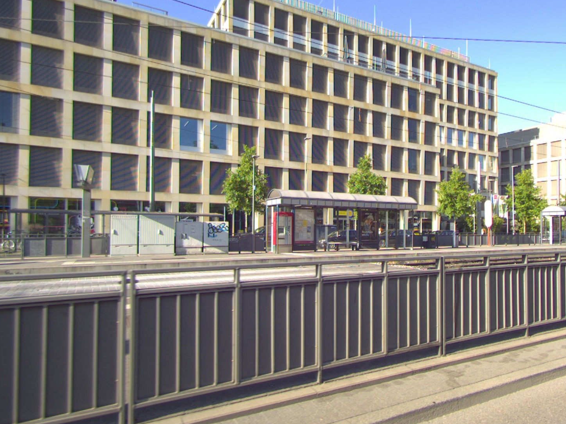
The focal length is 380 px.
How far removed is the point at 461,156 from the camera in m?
66.8

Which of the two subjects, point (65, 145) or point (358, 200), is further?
point (65, 145)

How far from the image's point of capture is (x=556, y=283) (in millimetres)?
4639

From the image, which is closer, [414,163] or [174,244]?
[174,244]

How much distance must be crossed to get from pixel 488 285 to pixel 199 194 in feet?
109

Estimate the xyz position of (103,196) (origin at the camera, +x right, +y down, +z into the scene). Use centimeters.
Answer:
(-1452, -122, 3261)

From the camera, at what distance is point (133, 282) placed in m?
10.2

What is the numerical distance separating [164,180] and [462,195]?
29.9 metres

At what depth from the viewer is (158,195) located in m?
34.4

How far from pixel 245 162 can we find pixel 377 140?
812 inches

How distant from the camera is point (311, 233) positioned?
66.8 ft

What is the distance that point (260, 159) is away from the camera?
3847cm

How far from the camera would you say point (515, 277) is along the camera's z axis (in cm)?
427

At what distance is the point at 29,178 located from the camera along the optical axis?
101 feet

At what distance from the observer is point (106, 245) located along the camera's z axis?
55.6 ft

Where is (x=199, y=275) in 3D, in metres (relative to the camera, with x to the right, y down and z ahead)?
(-2.46, 1.84, 11.70)

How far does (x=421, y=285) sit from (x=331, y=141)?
1560 inches

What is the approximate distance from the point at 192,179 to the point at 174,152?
2.76 metres

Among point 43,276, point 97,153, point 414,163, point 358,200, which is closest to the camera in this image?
point 43,276

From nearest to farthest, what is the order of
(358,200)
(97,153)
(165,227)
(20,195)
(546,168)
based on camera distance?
(165,227), (358,200), (20,195), (97,153), (546,168)

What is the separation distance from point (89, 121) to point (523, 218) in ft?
193

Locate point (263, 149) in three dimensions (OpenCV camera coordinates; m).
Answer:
(-1.85, -6.05, 39.04)

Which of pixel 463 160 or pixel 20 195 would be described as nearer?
pixel 20 195
